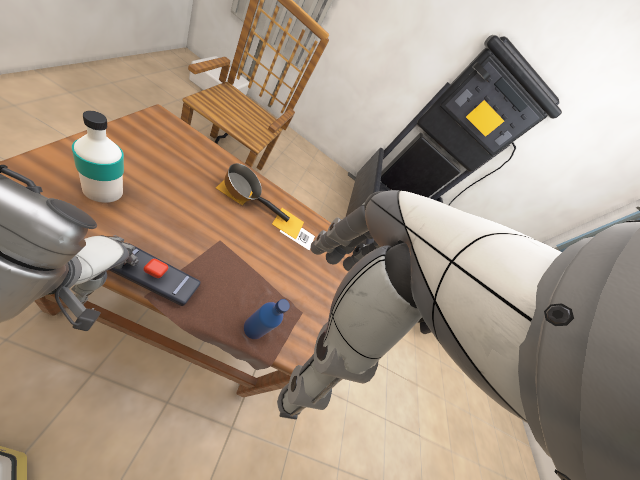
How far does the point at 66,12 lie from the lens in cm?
141.3

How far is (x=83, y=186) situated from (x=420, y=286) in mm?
760

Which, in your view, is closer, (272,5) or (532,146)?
(272,5)

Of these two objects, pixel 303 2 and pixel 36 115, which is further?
pixel 303 2

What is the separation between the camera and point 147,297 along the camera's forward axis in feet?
1.75

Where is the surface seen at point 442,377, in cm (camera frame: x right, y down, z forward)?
(101.0, 113.4, 195.6)

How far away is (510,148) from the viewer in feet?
7.82

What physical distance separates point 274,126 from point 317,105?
1394 millimetres

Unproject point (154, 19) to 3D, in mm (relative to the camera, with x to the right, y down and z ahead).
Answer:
(-1364, -1817, 1954)

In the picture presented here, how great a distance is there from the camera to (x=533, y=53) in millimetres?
1903

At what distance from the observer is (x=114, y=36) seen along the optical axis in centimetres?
174.6

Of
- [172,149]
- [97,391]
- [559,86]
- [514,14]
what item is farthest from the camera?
[559,86]

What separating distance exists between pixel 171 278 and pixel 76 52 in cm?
212.2

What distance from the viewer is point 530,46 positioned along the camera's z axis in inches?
74.07

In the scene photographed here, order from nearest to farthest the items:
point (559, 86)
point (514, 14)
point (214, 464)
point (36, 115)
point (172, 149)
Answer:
point (172, 149) < point (214, 464) < point (36, 115) < point (514, 14) < point (559, 86)

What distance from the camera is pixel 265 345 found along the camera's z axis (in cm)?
61.6

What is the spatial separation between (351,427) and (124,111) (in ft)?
8.17

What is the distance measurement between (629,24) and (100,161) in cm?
323.6

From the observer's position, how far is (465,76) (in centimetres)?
203.6

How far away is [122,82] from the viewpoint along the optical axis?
1.76 m

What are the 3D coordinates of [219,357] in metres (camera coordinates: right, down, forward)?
(-0.498, 0.582, 1.174)

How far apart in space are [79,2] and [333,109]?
76.33 inches

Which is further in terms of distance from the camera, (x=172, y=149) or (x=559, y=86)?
(x=559, y=86)
